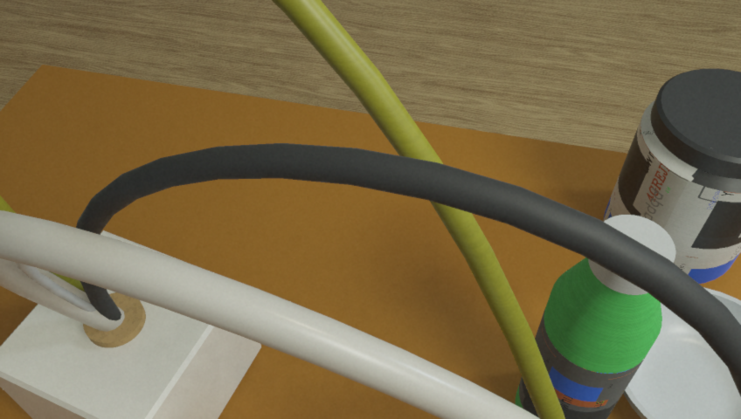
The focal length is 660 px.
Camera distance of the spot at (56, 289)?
27.2 cm.
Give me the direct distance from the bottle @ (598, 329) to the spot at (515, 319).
7.6 cm.
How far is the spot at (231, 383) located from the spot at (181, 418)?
4.9 cm.
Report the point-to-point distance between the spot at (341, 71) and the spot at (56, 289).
17.2 cm.
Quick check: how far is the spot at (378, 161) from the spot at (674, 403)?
30.3 cm.
